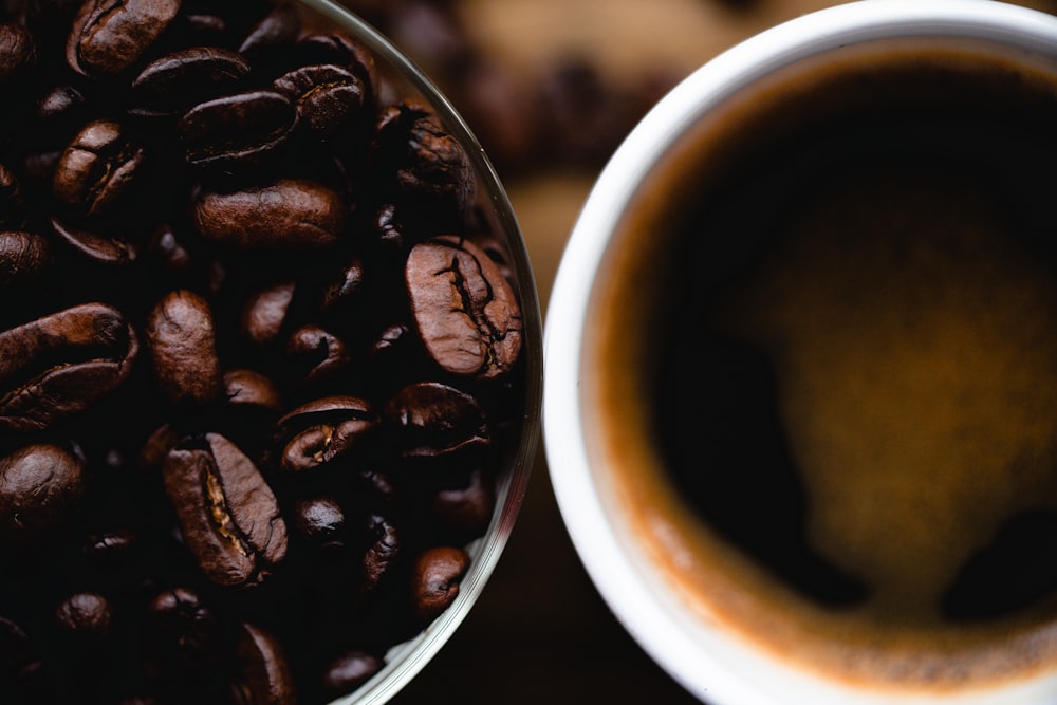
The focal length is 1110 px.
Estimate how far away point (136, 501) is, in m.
0.086
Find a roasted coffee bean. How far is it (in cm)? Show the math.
Pixel: (224, 511)
Opposite edges: (187, 440), (261, 581)
Size in pixels = √((261 - 187)² + (581 - 440)²) = 159 px
Actual size ≈ 1.2 cm
Depth = focal length × actual size / size in pixels = 1110 × 1.2 / 159 = 8.4 cm
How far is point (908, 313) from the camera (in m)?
0.098
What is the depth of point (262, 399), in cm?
8.2
